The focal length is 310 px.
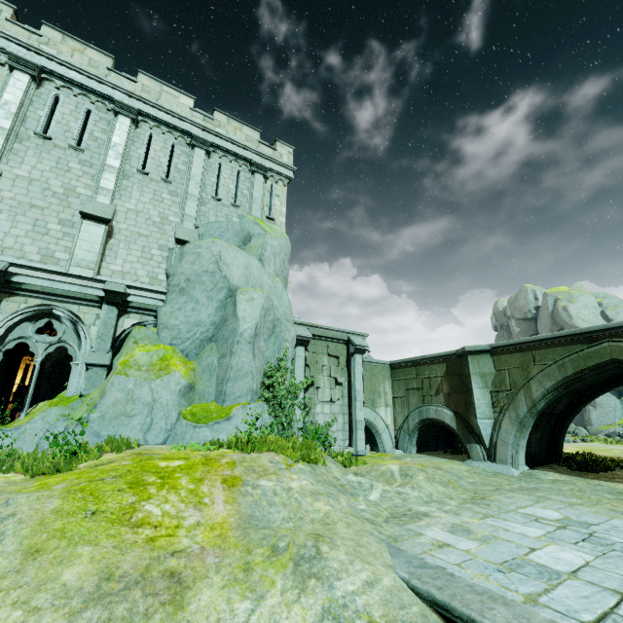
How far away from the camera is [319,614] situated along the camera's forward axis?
3465 mm

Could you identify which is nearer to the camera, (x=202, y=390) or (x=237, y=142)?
(x=202, y=390)

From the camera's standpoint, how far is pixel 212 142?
15703mm

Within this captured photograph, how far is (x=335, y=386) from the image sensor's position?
15.4 m

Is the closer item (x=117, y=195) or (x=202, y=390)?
(x=202, y=390)

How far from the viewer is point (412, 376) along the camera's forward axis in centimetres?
1670

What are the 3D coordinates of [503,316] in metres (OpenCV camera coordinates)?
(34.18, 0.95, 55.38)

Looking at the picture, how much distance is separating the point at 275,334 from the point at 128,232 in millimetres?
7189

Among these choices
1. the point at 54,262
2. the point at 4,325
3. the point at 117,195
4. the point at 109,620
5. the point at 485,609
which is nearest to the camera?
the point at 109,620

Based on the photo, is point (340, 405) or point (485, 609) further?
point (340, 405)

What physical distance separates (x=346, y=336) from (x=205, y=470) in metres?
11.0

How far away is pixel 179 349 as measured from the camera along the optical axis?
1132cm

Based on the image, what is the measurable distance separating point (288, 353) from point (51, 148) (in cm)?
1206

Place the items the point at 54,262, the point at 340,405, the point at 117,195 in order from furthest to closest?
the point at 340,405 → the point at 117,195 → the point at 54,262

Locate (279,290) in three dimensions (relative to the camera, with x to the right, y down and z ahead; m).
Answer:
(-1.41, -0.93, 13.84)

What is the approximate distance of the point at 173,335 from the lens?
11414 mm

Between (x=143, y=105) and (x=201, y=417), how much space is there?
14123mm

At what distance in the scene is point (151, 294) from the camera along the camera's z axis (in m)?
11.9

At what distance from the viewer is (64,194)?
1165 centimetres

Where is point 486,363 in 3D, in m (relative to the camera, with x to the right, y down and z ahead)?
(7.51, 2.24, 13.38)

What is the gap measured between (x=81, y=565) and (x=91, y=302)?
948 cm

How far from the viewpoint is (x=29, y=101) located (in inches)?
468

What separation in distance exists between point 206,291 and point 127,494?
25.8 ft
